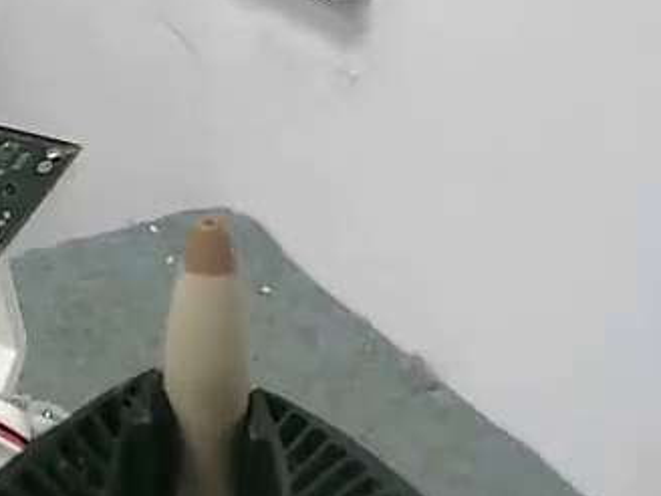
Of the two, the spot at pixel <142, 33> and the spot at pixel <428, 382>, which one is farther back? the spot at pixel <142, 33>
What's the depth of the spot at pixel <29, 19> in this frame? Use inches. 42.1 in
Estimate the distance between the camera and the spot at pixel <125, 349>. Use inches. 25.1 in
